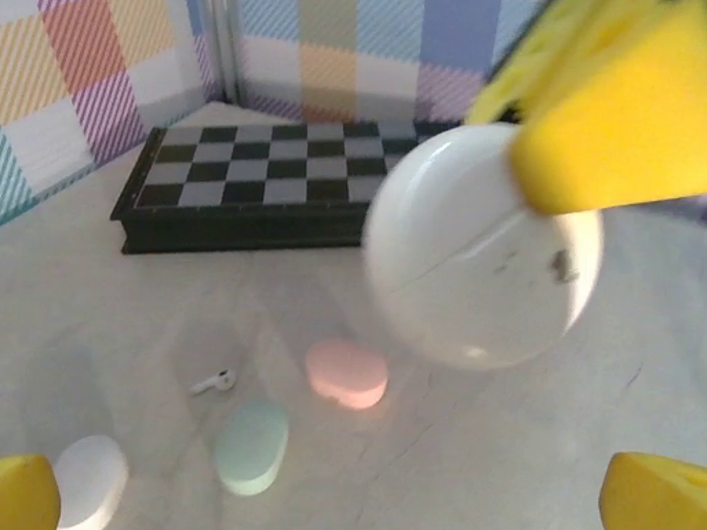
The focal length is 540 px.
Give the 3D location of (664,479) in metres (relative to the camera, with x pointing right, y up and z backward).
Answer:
(0.044, -0.030, -0.077)

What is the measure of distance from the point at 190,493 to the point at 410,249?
0.946ft

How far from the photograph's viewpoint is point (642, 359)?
41.3cm

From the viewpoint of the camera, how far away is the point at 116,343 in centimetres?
41.8

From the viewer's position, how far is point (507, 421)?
1.213 feet

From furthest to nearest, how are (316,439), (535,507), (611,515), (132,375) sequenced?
1. (132,375)
2. (316,439)
3. (535,507)
4. (611,515)

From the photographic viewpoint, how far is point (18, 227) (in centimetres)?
53.7

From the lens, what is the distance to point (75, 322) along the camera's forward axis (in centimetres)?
43.5

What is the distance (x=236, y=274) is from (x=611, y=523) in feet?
1.391

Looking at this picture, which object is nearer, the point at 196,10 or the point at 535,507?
the point at 535,507

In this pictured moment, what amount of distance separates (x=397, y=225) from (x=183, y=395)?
32.5cm

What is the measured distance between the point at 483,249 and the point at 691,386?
1.235ft

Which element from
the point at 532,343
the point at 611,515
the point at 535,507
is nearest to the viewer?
the point at 611,515

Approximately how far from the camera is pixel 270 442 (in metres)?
0.328

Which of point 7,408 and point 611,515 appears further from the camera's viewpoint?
point 7,408

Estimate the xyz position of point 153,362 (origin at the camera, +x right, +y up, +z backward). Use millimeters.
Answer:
(-153, -75, -404)

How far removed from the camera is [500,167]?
0.102 m

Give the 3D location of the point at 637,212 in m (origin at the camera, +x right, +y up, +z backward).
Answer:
(0.287, 0.053, -0.562)

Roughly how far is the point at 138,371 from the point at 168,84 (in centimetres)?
47.0

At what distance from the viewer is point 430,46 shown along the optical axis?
2.157 feet

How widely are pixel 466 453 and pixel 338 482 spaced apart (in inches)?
3.37

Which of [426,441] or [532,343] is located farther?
[426,441]

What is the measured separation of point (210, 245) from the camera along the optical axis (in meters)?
0.505
